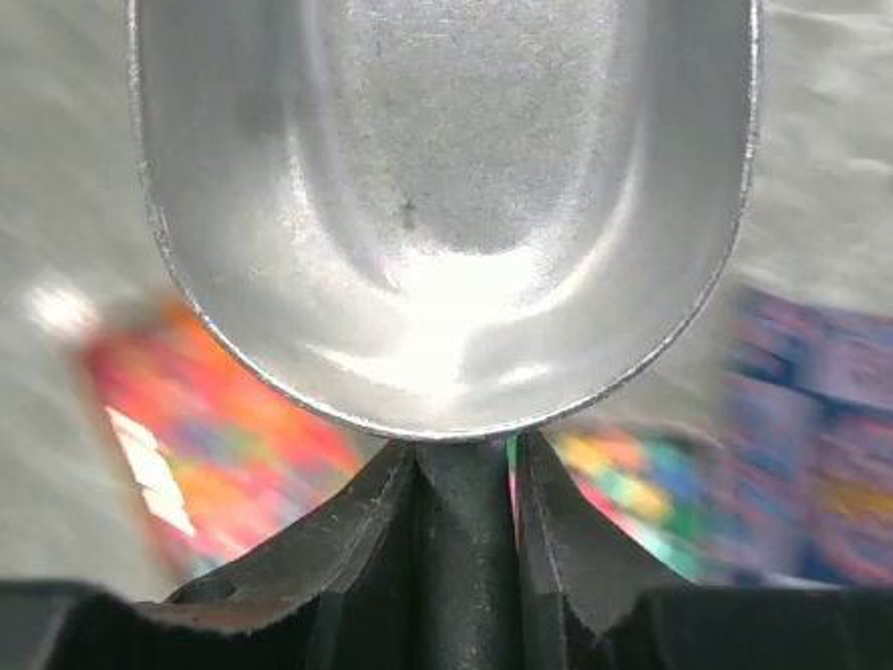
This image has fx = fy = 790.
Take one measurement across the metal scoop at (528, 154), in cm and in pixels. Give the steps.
Physical span ≈ 7.9 cm
Edges: (143, 154), (751, 154)
Apparent span = 751 − 143 = 608 px
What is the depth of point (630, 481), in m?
0.47
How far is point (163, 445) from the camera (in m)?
0.45
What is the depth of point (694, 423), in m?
0.50
